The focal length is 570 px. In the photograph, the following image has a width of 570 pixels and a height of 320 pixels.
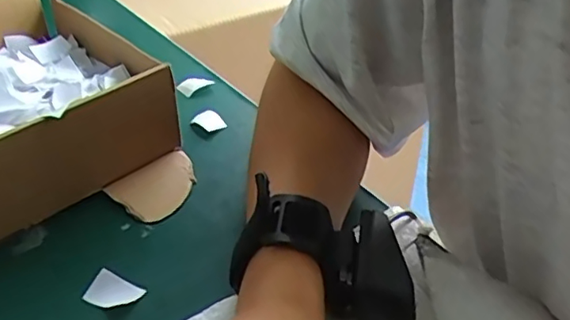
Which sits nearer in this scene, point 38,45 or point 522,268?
point 522,268

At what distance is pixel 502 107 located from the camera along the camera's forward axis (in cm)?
25.9

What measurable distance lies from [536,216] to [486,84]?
6.8cm

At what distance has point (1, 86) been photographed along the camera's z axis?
0.375 metres

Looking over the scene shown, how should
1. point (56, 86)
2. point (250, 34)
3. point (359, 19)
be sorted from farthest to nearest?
1. point (250, 34)
2. point (56, 86)
3. point (359, 19)

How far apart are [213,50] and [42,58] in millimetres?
341

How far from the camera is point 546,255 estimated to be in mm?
285

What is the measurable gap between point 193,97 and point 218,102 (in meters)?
0.025

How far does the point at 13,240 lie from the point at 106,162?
87 millimetres

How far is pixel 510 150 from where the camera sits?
266mm

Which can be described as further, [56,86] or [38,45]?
[38,45]

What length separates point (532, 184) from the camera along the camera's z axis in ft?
0.871

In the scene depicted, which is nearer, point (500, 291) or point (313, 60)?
point (500, 291)

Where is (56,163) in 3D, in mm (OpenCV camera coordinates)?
(-152, 2, 380)

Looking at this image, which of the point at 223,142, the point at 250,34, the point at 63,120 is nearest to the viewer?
the point at 63,120

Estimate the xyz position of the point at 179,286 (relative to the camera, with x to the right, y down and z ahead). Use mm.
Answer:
(-62, 75, 337)

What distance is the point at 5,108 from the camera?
353 millimetres

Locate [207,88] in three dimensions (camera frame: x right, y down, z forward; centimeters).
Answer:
(-7.0, -6.4, 50.9)

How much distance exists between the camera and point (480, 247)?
342mm

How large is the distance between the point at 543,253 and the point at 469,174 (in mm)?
55

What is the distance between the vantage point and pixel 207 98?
1.634ft

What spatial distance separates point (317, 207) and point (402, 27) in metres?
0.104

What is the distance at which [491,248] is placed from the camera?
0.336 metres
